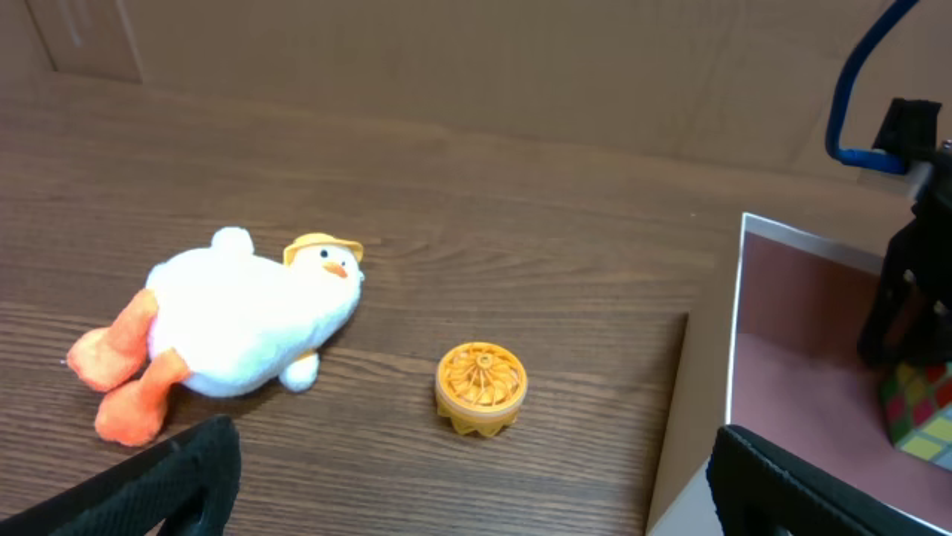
**Question:** Not the length, the width: how wide is the small yellow round toy? In centimetres, please.
**Answer:** Approximately 5.0 cm.

**Question:** Compare the depth of the box at 775,378 and the white plush duck. Which is farther?
**Answer:** The box.

